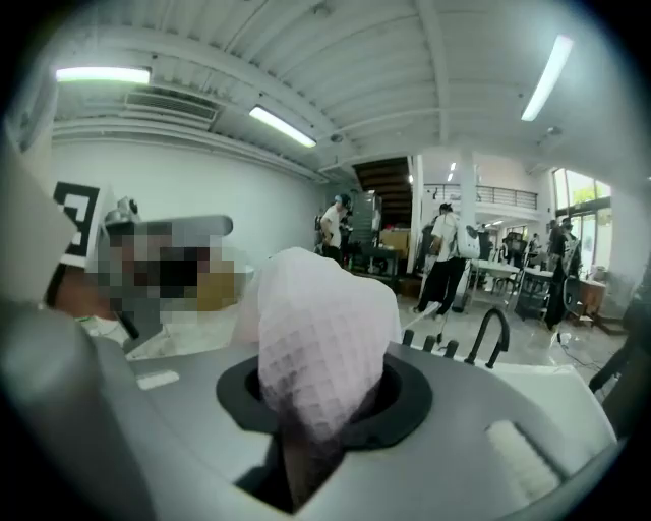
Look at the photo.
I need to know if pixel (254, 249) is closer than 5 feet to the camera. Answer yes or no.

No.

i need the depth for pixel (422, 288)
Tell me briefly.

It's roughly 6.9 feet from the lens.

Is pixel (389, 145) further back in the scene than pixel (312, 177)? Answer yes or no.

No.

